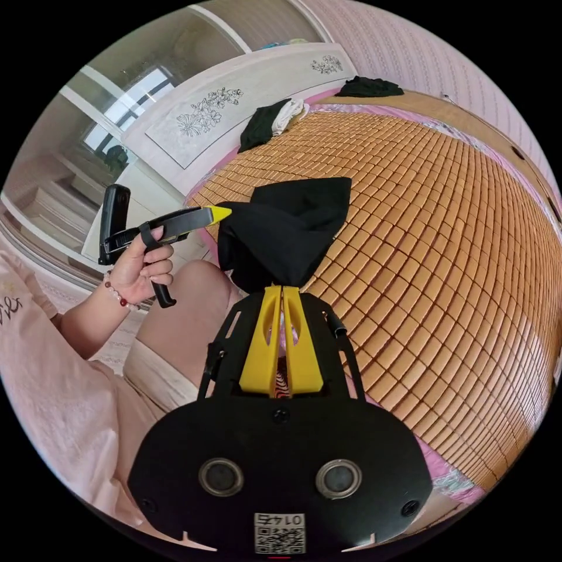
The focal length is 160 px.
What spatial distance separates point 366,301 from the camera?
0.243 m

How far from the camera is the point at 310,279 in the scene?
0.972 feet

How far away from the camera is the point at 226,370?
0.205 ft

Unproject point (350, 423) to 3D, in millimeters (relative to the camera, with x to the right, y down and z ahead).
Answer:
(22, 44, 40)

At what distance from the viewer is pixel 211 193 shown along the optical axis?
617 mm

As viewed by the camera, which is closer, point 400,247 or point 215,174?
point 400,247

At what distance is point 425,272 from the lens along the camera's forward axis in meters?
0.211

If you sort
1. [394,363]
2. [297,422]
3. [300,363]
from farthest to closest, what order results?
[394,363], [300,363], [297,422]

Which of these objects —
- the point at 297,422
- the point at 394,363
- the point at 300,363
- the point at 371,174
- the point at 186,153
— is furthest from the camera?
the point at 186,153

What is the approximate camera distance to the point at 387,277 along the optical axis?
0.788ft

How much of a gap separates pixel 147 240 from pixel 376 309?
340 millimetres

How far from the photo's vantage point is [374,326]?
226 millimetres

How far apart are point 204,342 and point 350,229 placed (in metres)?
0.363

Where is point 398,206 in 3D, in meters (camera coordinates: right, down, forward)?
(0.242, -0.167, 0.267)

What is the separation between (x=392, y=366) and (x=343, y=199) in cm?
33.2

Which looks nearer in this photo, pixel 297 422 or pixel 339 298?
pixel 297 422

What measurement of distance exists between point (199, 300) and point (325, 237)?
0.297 metres

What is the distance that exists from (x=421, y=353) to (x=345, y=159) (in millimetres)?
503

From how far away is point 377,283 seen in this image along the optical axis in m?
0.244

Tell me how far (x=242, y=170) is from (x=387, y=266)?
0.667 meters

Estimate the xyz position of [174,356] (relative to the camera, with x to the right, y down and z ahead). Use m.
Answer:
(-0.200, 0.128, 0.253)

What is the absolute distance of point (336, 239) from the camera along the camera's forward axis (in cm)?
30.0

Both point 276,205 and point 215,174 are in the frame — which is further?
point 215,174
